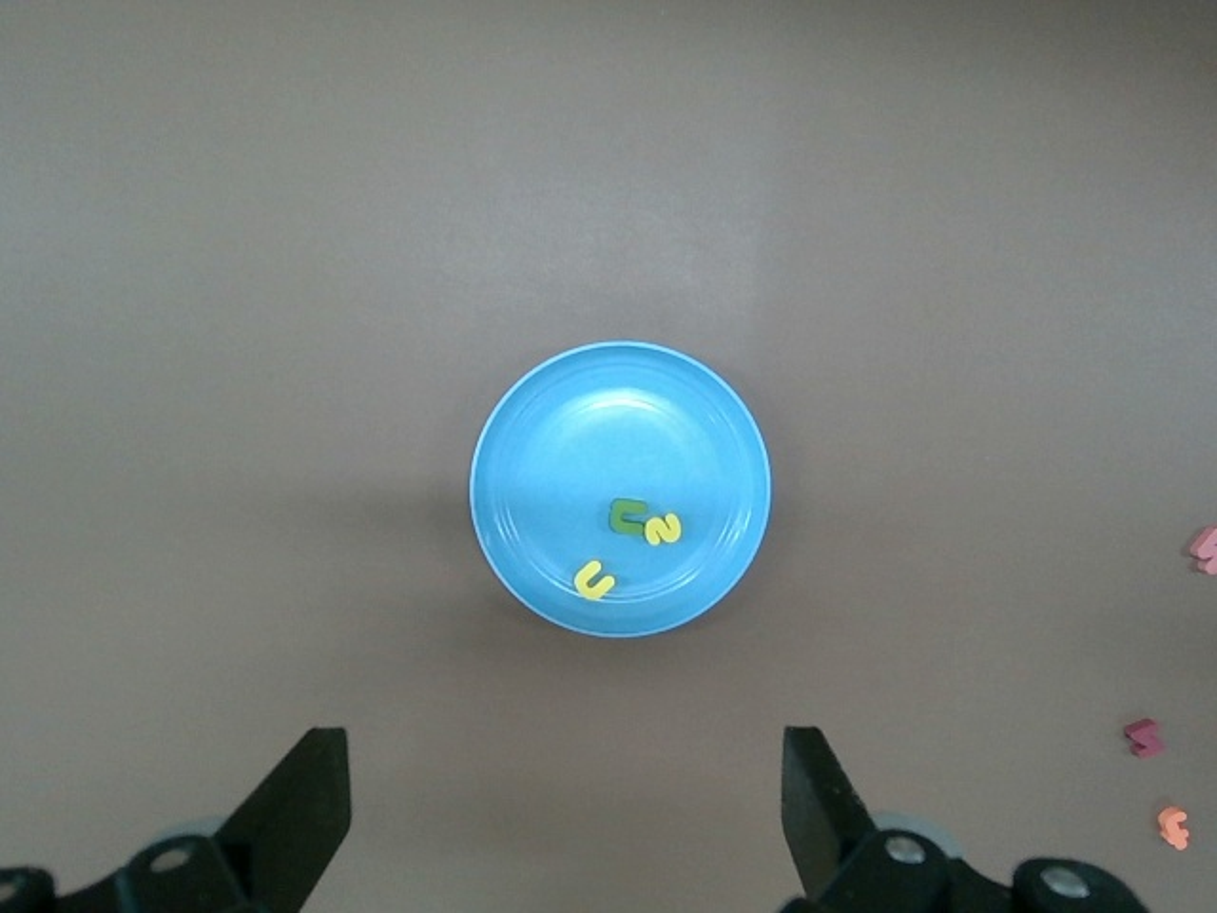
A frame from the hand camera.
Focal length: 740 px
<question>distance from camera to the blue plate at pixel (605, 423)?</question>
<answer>Roughly 49.8 centimeters.</answer>
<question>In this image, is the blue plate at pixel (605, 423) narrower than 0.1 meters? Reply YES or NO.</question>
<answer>NO.</answer>
